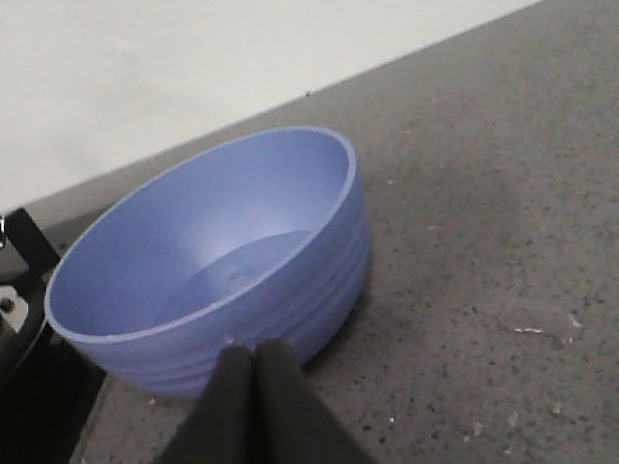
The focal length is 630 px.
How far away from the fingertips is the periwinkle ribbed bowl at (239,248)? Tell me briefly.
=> Close to 23.3 cm.
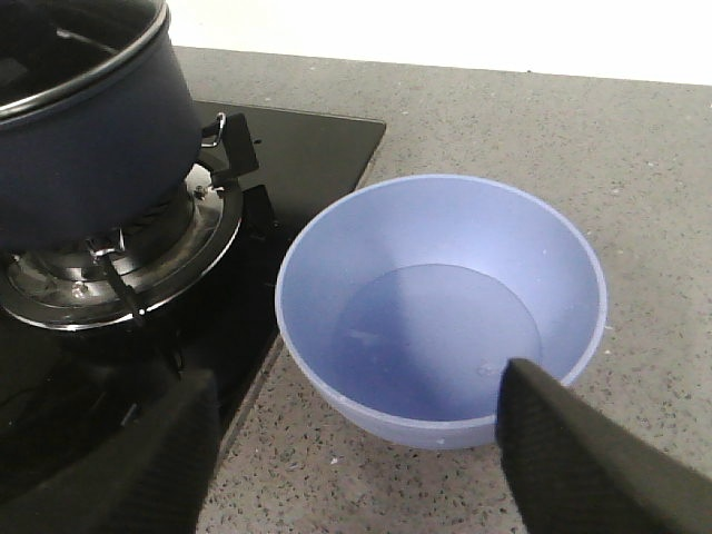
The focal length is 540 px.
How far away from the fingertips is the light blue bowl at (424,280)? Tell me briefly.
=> Close to 21.3 cm.
